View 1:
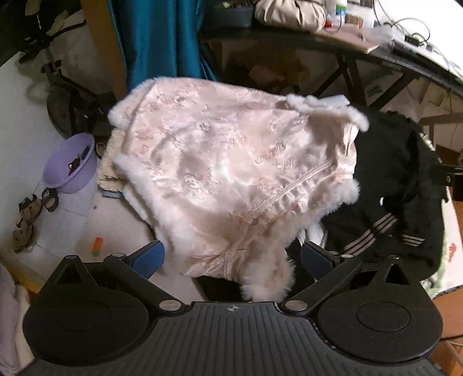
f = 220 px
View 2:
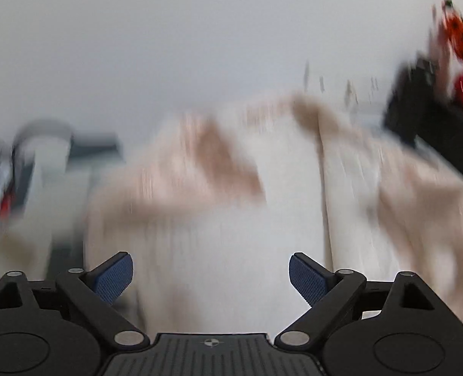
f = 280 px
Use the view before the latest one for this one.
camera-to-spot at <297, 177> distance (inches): 13.1
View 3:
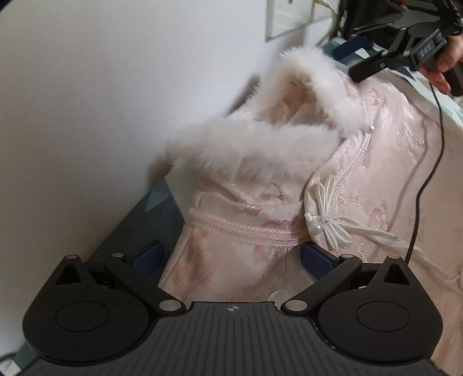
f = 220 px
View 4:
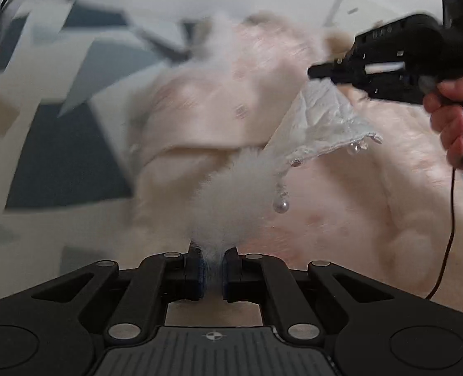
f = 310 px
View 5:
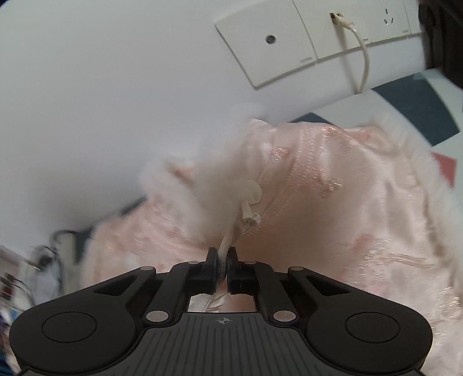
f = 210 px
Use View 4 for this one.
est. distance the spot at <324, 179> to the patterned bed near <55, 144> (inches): 10.1
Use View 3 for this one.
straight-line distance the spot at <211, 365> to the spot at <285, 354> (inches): 0.7
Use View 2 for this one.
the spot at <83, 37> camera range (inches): 15.2
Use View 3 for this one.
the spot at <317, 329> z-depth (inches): 2.0
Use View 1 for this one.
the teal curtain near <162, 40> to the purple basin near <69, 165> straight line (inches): 50.2
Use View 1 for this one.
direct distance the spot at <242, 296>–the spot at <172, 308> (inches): 9.4
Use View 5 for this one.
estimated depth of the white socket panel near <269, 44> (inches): 7.5
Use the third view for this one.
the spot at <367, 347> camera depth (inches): 1.5
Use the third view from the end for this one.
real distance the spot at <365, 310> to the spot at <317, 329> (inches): 0.7
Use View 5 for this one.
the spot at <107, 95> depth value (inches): 8.7
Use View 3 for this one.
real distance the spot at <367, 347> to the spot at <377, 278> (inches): 1.5
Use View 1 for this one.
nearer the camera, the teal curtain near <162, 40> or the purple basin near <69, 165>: teal curtain
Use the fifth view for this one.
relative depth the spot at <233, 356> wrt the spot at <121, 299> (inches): -0.8
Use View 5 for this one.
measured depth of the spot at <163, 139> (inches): 11.4
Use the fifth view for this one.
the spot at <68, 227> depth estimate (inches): 17.1
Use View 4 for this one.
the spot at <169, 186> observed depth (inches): 9.4
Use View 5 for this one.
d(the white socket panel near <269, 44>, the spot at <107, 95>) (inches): 7.9
